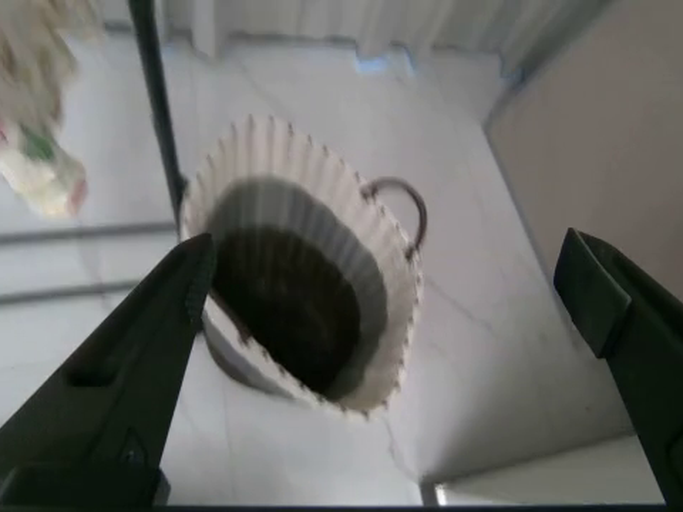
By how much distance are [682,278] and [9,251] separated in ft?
4.923

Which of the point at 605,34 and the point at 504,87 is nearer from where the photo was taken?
the point at 605,34

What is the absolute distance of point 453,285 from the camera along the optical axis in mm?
1274

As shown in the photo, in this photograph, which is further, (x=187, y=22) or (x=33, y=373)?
(x=187, y=22)

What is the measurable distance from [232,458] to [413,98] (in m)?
1.164

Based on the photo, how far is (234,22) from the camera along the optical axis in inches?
51.81

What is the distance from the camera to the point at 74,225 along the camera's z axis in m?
1.080

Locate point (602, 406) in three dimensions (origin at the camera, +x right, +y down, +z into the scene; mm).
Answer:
(721, 415, 1255)

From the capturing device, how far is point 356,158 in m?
1.351

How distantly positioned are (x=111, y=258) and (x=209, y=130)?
1.410ft

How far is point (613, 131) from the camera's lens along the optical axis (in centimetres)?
112.4

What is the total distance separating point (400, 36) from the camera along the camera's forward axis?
4.933 ft

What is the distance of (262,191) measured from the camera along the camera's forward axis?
0.941m

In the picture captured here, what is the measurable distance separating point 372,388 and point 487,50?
138.0cm

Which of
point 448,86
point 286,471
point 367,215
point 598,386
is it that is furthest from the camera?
point 448,86

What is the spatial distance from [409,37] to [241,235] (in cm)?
93.5

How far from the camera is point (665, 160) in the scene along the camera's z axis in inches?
40.36

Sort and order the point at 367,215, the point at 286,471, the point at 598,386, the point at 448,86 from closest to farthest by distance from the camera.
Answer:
the point at 367,215 → the point at 286,471 → the point at 598,386 → the point at 448,86

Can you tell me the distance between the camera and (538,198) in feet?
4.456

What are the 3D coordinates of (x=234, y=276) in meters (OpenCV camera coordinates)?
(-0.246, 0.047, 1.069)

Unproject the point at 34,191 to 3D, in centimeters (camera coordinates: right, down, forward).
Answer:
(-29.8, -6.3, 45.4)

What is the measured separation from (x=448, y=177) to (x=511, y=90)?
492mm
